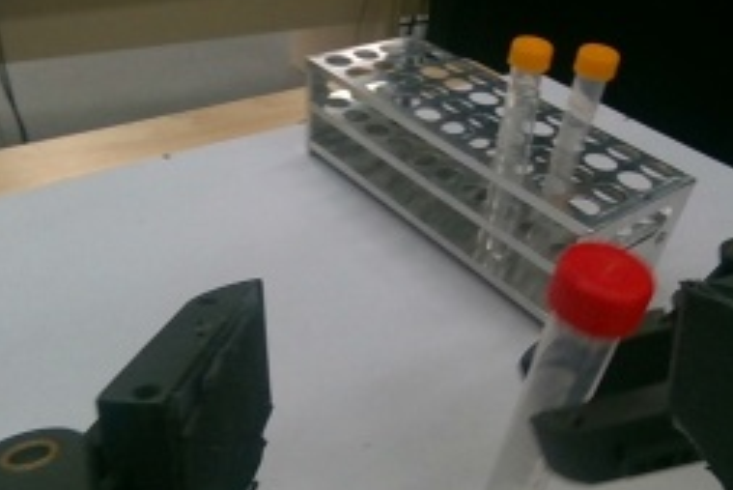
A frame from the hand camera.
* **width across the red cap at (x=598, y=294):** 2 centimetres.
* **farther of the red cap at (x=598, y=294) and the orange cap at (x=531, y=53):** The orange cap.
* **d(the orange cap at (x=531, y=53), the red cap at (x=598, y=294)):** 23 centimetres.
